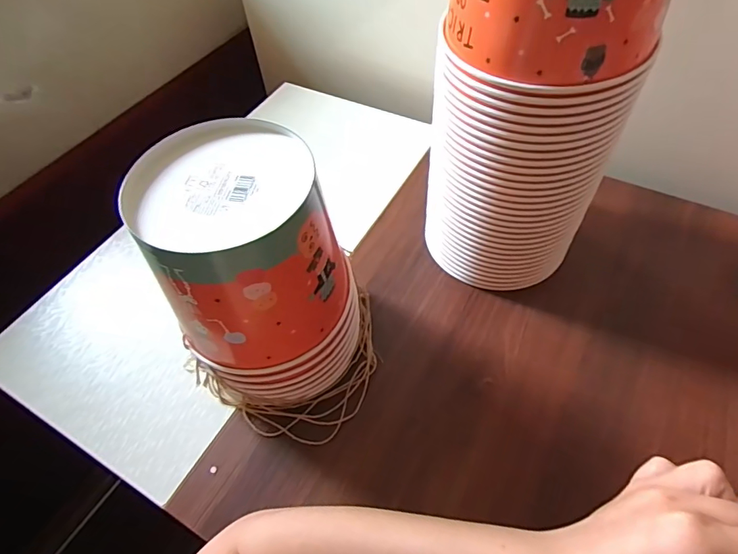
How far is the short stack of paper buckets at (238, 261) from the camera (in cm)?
39.1
